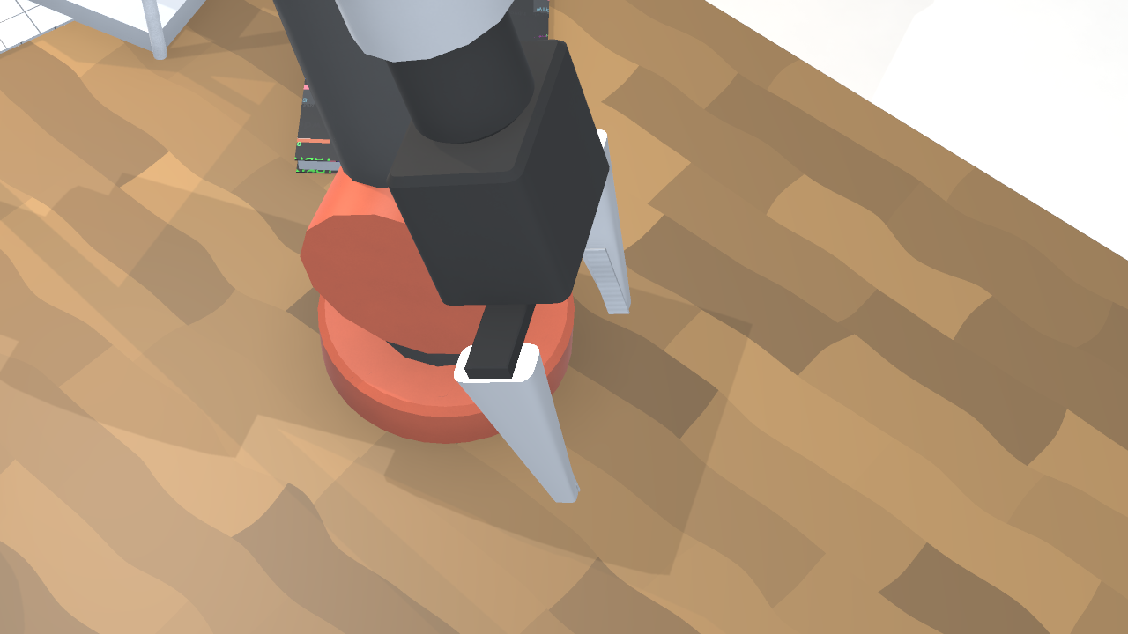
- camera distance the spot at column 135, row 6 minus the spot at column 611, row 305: 42.3 cm.
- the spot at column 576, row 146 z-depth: 59.5 cm.
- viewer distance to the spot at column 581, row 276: 103.8 cm.
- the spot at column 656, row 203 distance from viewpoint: 107.1 cm.
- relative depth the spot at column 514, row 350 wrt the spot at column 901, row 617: -34.1 cm.
